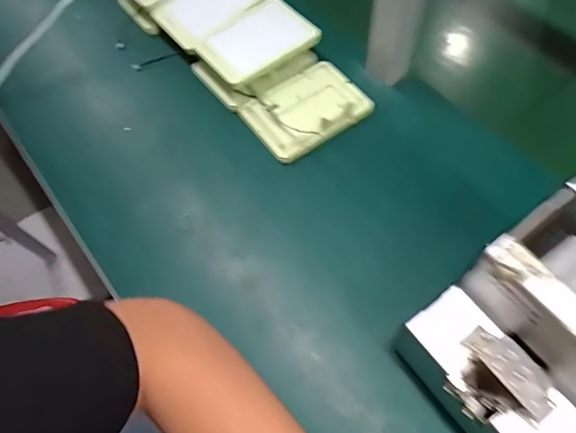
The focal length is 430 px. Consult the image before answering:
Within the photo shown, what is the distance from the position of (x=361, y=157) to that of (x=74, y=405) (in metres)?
0.361

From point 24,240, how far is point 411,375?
42.37 inches

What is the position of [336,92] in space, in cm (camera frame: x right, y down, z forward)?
(6.1, -15.5, 54.5)

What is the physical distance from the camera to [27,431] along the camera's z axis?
26.9 cm

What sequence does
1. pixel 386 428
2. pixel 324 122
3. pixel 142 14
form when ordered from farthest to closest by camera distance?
pixel 142 14 → pixel 324 122 → pixel 386 428

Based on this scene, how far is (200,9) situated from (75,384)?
0.535 m

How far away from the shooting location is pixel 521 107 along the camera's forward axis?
56.7cm

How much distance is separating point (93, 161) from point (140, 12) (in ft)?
0.895

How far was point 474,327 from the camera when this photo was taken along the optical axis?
326 mm

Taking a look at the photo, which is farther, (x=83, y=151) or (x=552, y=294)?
(x=83, y=151)

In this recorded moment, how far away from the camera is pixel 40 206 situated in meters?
1.344

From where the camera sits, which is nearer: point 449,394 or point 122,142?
point 449,394

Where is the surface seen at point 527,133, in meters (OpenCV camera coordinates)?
(0.316, -0.108, 0.571)

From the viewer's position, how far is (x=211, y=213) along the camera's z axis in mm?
1077

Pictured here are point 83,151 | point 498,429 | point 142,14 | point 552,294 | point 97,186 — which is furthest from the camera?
point 97,186

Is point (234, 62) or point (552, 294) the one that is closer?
point (552, 294)

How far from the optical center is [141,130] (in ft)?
2.545

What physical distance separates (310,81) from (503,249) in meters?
0.337

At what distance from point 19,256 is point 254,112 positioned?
3.062 feet

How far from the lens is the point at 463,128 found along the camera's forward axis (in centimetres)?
50.5

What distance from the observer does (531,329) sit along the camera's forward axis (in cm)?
32.0

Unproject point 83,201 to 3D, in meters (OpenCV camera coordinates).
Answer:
(-0.391, -0.029, 0.831)

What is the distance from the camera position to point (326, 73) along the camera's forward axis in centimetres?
55.5
